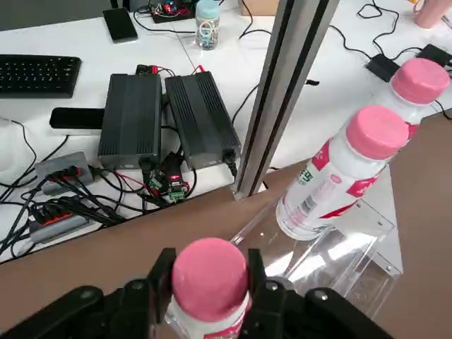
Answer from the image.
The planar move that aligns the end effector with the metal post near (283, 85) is 6.8 centimetres right and 12.9 centimetres up.
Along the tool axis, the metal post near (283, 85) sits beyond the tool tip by 16.7 centimetres.
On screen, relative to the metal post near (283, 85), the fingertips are lower.
